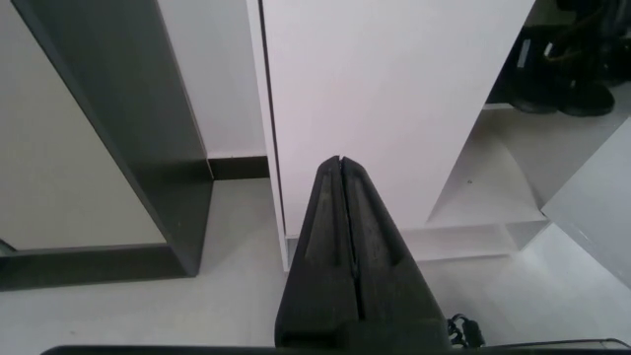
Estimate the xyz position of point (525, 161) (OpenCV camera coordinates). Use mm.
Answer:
(395, -40, 599)

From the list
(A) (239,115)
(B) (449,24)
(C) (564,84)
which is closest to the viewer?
(B) (449,24)

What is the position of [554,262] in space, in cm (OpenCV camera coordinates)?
(49.0, 16.4, 65.2)

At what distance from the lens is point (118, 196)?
0.423 m

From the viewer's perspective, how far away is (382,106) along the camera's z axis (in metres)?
0.357

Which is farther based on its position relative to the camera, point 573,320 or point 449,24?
point 573,320

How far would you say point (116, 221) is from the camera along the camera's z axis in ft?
1.515

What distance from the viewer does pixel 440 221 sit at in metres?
0.551

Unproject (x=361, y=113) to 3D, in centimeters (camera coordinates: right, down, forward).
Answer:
(5.2, -7.7, 36.1)

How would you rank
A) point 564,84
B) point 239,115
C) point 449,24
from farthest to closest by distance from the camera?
point 239,115, point 564,84, point 449,24

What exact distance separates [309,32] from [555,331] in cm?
66.2

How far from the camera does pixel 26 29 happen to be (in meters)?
0.260

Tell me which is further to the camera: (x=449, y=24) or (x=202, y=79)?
(x=202, y=79)

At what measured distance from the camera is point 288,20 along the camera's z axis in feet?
0.911

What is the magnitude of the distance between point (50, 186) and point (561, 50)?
2.304ft

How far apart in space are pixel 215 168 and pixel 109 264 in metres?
0.289

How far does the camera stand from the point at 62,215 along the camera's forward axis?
440 millimetres

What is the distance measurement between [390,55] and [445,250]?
46.0 cm

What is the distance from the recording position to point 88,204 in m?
0.428

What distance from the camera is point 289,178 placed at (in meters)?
0.433

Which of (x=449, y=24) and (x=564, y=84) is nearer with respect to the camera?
(x=449, y=24)

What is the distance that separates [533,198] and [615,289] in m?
0.267

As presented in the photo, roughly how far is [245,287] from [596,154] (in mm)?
608
